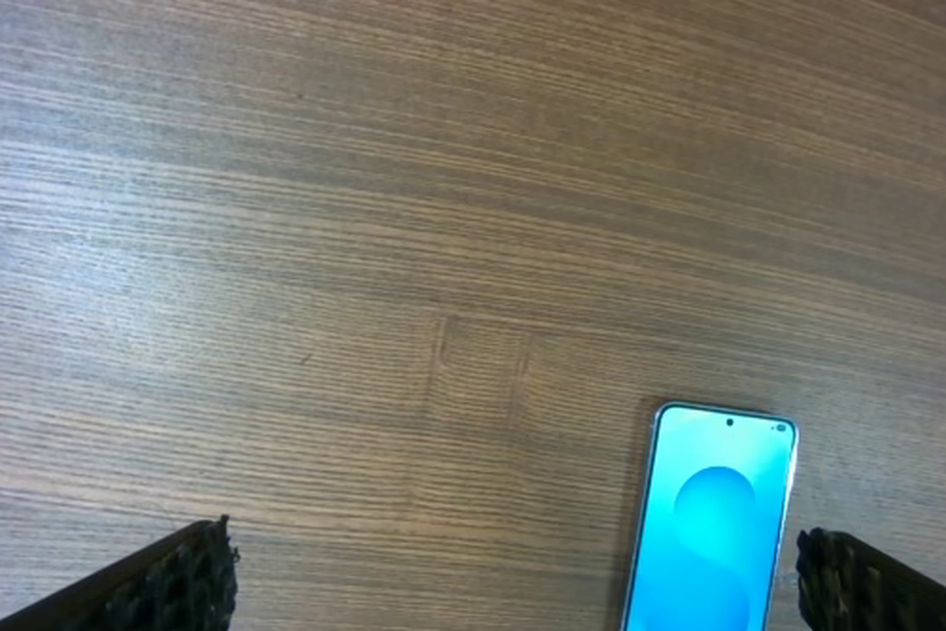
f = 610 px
[request] Which way is the phone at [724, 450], left or right of the gripper jaws?
[reply] right
[request] Distance from the jaw tips to the phone along the approach axis? In cm, please.
[reply] 15.7 cm
